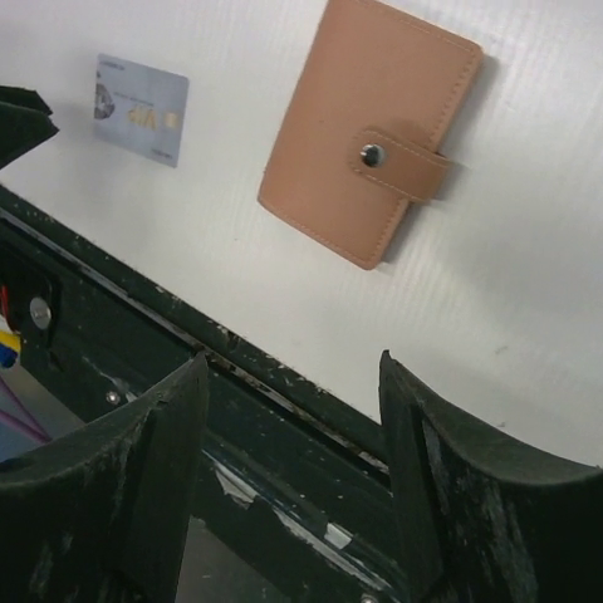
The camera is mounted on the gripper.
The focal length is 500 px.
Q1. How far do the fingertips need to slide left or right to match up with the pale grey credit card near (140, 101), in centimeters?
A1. left: 10.1

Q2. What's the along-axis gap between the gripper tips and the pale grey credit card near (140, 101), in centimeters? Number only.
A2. 21.8

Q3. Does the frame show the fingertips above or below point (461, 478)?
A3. above

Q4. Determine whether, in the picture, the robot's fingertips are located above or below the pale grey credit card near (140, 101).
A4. below

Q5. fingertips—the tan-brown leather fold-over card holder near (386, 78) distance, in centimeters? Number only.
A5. 13.3

